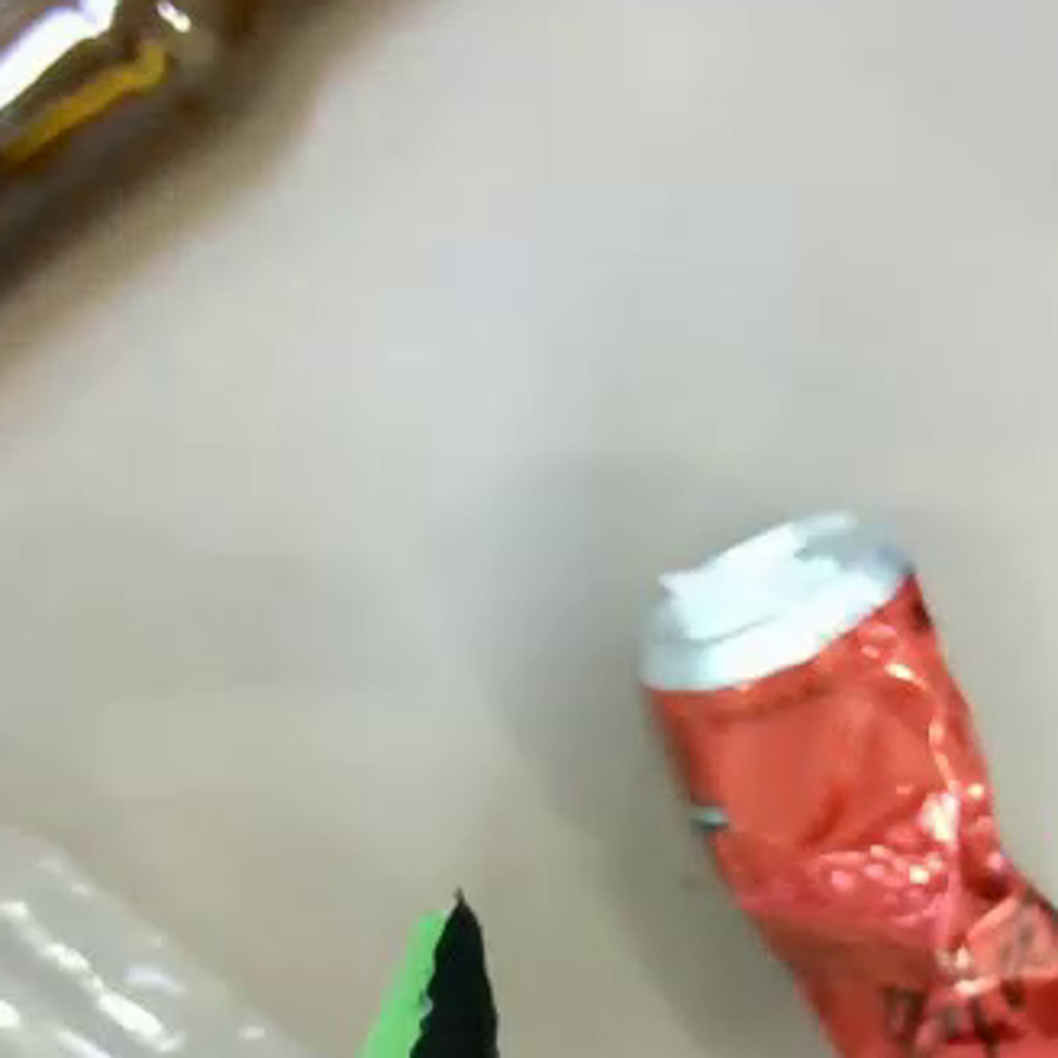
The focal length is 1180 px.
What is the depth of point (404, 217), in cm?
21.1
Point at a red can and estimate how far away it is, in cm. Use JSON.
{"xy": [804, 695], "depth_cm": 18.0}
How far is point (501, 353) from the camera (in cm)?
21.5
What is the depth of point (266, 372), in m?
0.212
